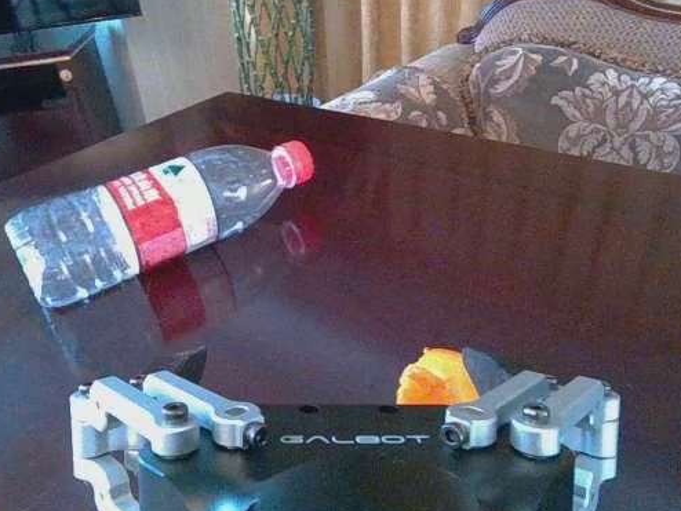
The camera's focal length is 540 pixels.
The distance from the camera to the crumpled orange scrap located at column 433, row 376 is 0.224 m.
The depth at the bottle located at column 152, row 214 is 0.325 m.
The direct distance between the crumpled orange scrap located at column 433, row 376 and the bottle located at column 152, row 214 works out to 0.199 m.
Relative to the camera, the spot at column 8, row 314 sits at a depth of 0.332 m.
